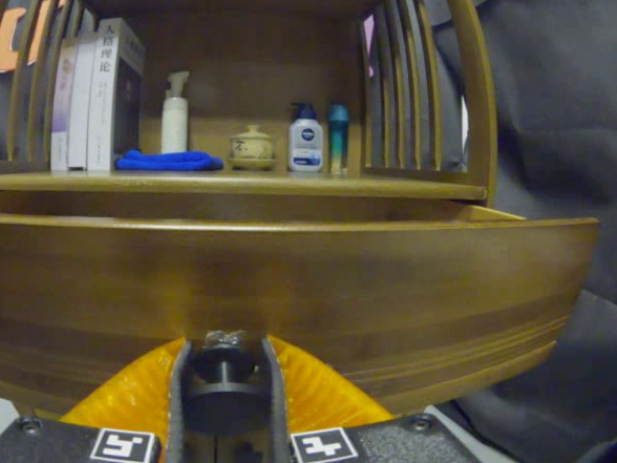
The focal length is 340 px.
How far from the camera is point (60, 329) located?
0.124m

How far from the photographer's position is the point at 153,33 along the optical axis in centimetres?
48.9

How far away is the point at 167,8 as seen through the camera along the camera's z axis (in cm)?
46.9

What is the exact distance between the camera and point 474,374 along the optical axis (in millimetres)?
200

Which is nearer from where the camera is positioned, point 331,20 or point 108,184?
point 108,184

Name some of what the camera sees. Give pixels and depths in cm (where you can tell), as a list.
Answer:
- wooden drawer [222, 287]
- folded blue cloth [167, 162]
- white spray bottle [175, 112]: 50.2 cm
- wooden countertop [222, 184]: 24.9 cm
- small lidded ceramic jar [251, 146]: 52.3 cm
- white pump bottle [305, 139]: 56.7 cm

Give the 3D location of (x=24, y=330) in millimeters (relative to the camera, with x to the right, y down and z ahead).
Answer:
(-138, 63, 119)

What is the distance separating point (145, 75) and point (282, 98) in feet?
0.879

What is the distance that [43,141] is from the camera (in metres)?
0.375

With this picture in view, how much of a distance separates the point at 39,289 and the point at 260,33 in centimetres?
63.8

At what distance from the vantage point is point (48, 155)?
388 mm

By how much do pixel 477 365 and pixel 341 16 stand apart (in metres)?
0.692

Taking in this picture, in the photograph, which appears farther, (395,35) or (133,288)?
(395,35)

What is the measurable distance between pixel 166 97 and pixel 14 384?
1.811 ft

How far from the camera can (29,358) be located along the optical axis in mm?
123

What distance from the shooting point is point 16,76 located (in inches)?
10.46

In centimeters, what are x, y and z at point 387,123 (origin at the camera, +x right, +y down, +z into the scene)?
(14.2, -20.3, 53.5)

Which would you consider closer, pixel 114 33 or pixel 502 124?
pixel 114 33
